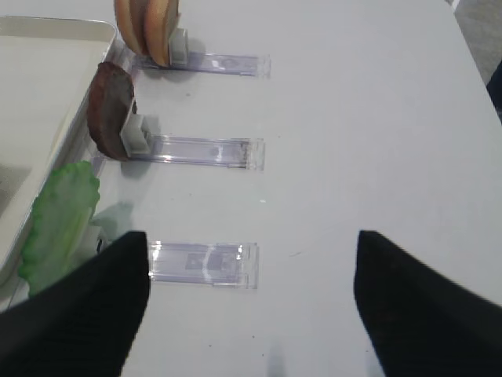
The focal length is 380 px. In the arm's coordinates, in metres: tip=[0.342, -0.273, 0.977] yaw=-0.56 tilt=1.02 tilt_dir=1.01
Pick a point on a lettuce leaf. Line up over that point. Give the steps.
Lettuce leaf: at (59, 224)
Where the gripper would land: (247, 373)
Offset right in the picture ~ -0.131 m
Offset up in the picture ~ 0.079 m
Picture right, in the arm's axes = (cos(yaw), sin(yaw)) = (cos(-0.56), sin(-0.56)) = (0.847, -0.531)
Picture up, in the arm's axes = (-sin(yaw), cos(yaw)) = (0.531, 0.847)
Move = offset right * picture right + offset up * picture up = -0.131 * (0.847, -0.531) + 0.079 * (0.531, 0.847) = (-0.069, 0.136) m
New position = tip + move = (0.342, -0.273) + (-0.069, 0.136) = (0.273, -0.137) m
Distance to move = sqrt((-0.069)**2 + 0.136**2) = 0.153 m
Lined up before the move (within 0.02 m)? 0.153 >= 0.02, so no
